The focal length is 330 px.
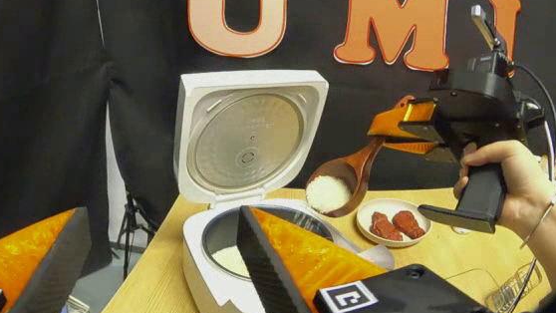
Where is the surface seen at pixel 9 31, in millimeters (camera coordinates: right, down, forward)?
(-523, -264, 415)

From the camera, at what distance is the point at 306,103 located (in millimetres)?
498

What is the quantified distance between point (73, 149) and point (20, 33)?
40.5 cm

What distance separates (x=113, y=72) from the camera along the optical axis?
2.829ft

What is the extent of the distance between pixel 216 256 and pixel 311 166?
0.48 meters

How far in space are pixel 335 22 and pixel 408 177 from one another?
1.896 feet

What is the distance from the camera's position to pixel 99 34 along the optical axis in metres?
0.78

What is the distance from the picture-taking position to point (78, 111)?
74.0cm

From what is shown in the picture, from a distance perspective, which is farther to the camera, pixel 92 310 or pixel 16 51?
pixel 92 310

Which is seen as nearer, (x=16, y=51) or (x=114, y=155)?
(x=16, y=51)

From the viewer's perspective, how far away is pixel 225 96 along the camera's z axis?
0.41 meters

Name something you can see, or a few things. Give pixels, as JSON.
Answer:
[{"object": "white rice cooker", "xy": [223, 295]}, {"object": "wooden spoon", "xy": [342, 185]}]

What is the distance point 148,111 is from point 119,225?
663 millimetres

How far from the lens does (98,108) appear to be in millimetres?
851

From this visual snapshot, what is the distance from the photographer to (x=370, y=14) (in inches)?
28.61

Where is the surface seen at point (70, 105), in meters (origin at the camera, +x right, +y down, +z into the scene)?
(-0.541, -0.136, 0.697)

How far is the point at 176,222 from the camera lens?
706mm

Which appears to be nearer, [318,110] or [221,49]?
[318,110]
